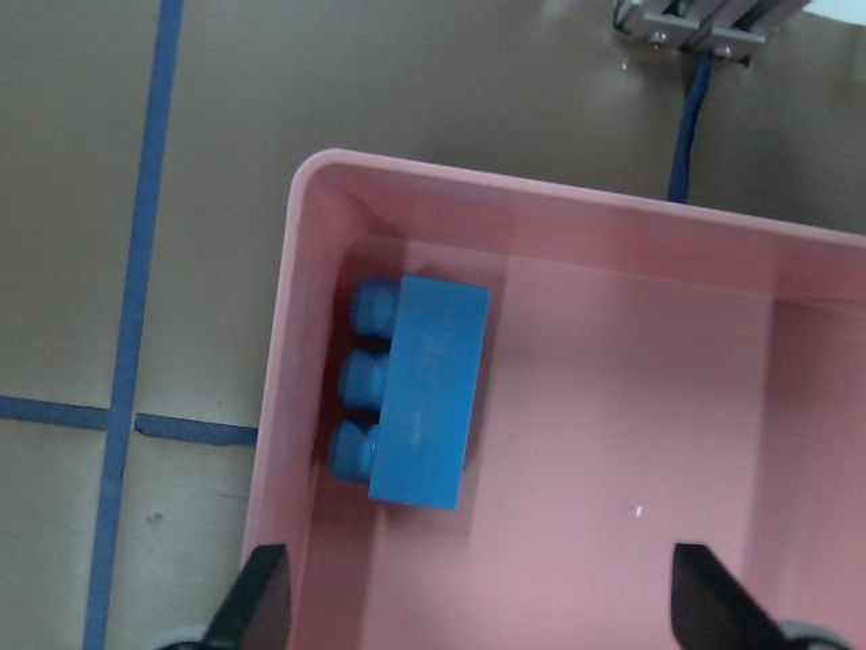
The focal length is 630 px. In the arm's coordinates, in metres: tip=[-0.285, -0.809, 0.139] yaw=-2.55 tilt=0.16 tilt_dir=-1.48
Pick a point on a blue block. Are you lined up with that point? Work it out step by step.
Blue block: pixel (420, 386)
Where the gripper would land: (449, 471)
Gap right in the image ≈ -0.012 m
Gap up in the image ≈ 0.036 m
Image right, in the arm's axes = (cos(yaw), sin(yaw)) = (cos(-2.55), sin(-2.55)) = (-0.830, -0.558)
Image up, in the arm's axes = (-sin(yaw), cos(yaw)) = (0.558, -0.830)
Move = gap right · image right + gap up · image up = -0.012 · (-0.830, -0.558) + 0.036 · (0.558, -0.830) = (0.030, -0.023) m
Goal = tip + move = (-0.285, -0.809) + (0.030, -0.023) = (-0.255, -0.832) m
Length of the move = √(0.030² + (-0.023)²) = 0.038 m
Lined up (within 0.02 m)? 0.038 ≥ 0.02, so no
